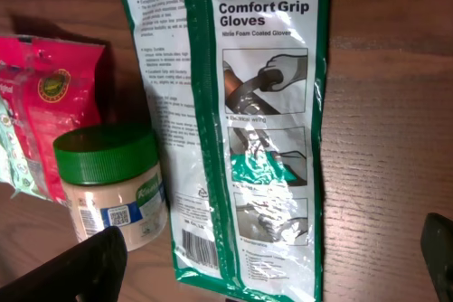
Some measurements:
distance from fingertips to the glove pack @ column 250, row 139 (inches) = 3.8
